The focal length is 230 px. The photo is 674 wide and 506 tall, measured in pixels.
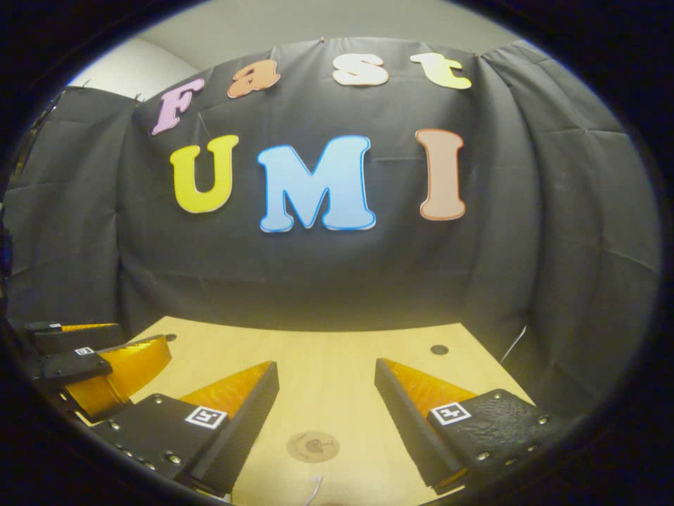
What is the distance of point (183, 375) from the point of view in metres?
0.400

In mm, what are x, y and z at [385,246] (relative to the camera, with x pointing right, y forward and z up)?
(132, 622, 23)

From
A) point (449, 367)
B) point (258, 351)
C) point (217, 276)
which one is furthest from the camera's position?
point (217, 276)

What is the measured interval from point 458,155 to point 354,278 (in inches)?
20.45

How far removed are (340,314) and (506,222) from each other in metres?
0.613

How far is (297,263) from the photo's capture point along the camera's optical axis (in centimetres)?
67.0

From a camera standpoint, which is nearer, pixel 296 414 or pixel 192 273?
pixel 296 414

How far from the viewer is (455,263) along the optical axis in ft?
2.050

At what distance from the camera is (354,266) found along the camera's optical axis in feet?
2.116

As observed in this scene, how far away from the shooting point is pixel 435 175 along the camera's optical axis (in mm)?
568

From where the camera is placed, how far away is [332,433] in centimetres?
28.0

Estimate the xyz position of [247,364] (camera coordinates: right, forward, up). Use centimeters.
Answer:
(-22.6, 49.3, -31.8)

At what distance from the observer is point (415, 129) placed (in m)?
0.552

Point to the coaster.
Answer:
[313, 446]

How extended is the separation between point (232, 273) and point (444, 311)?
0.706 m

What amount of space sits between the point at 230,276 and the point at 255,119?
2.044 ft

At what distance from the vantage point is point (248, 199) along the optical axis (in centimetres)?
66.8

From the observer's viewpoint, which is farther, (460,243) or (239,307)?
(239,307)
